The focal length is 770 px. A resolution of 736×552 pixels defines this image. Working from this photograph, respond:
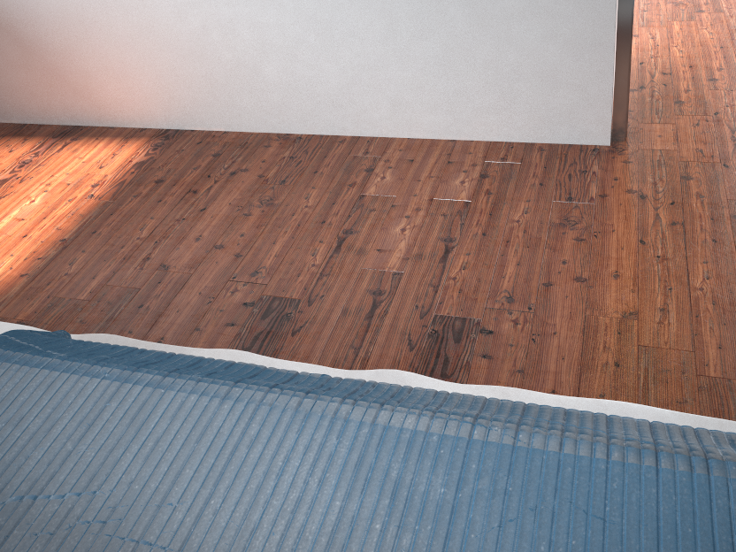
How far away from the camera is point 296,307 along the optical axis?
2296 millimetres

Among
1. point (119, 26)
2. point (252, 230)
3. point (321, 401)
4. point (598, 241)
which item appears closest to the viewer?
point (321, 401)

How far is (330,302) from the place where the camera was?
2.29 m

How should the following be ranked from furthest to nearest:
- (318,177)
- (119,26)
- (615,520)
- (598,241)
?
1. (119,26)
2. (318,177)
3. (598,241)
4. (615,520)

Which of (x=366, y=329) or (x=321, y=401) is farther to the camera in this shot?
(x=366, y=329)

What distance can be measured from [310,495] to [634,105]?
89.2 inches

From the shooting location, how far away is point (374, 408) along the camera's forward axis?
61.4 inches

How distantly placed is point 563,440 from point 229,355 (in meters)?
1.01

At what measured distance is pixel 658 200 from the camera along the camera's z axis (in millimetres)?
2508

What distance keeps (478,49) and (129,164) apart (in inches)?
58.6

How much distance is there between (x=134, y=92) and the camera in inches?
130

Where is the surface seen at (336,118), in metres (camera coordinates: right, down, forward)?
(-0.13, -0.64, 3.08)

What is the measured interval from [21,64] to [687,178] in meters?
2.83

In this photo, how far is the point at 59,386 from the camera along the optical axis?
1704 millimetres

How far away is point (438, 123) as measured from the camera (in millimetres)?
2964

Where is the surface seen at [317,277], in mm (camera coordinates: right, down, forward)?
(-156, 2, 2397)

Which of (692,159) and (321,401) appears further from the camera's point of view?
(692,159)

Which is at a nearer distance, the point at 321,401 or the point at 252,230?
the point at 321,401

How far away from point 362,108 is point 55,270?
1280 mm

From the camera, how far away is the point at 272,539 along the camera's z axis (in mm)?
1355

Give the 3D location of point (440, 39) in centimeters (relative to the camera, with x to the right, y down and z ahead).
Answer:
(27, -86, 274)

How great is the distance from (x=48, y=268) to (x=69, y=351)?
872mm

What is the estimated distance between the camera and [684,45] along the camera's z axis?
3.45m
